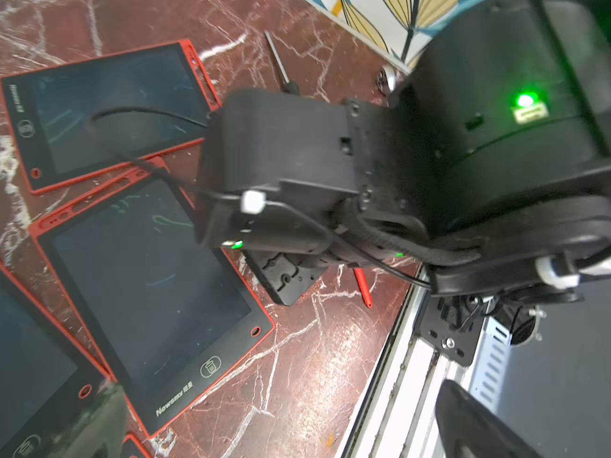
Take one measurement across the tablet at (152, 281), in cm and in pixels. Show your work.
Actual size ≈ 22.5 cm
Edge pixels: (97, 189), (212, 383)
Size in the image = √((212 - 97)² + (383 - 189)²) = 226 px
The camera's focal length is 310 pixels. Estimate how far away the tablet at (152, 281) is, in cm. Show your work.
Depth = focal length × actual size / size in the image = 310 × 22.5 / 226 = 30.9 cm
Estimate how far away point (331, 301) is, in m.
0.35
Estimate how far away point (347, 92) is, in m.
0.46
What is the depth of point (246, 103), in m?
0.11
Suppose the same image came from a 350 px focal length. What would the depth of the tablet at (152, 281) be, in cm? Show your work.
Depth = focal length × actual size / size in the image = 350 × 22.5 / 226 = 34.8 cm
